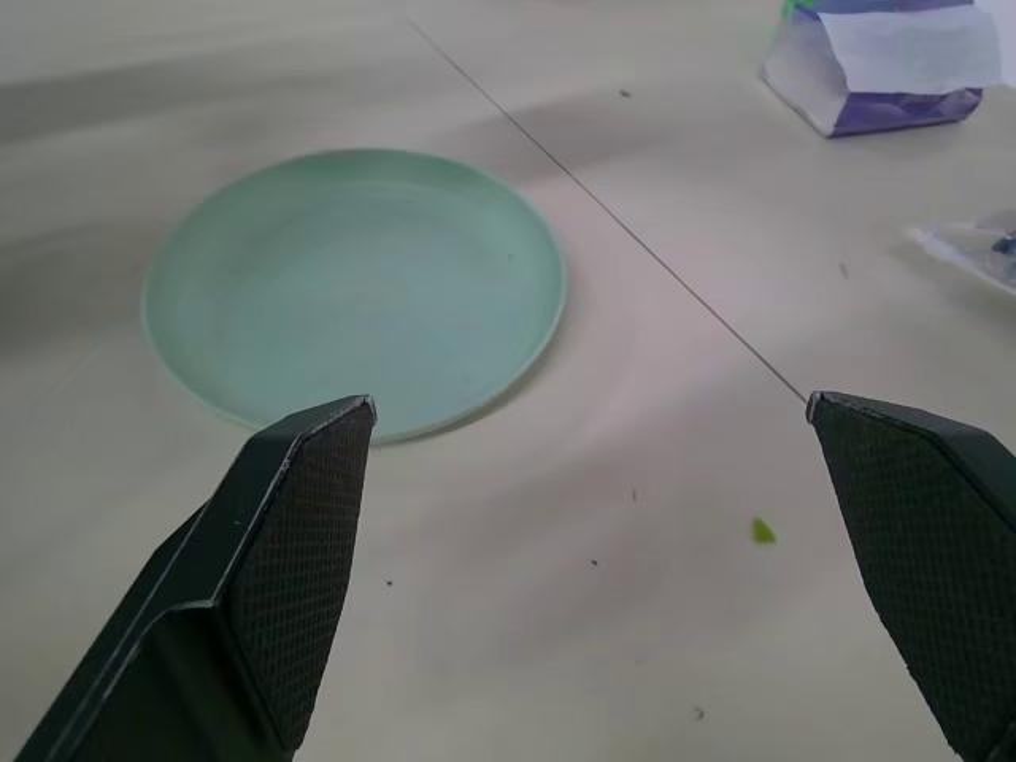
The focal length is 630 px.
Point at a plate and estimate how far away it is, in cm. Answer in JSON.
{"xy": [392, 277], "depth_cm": 32.5}
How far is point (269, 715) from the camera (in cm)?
6.5
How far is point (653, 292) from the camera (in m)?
0.341
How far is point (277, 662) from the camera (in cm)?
6.6
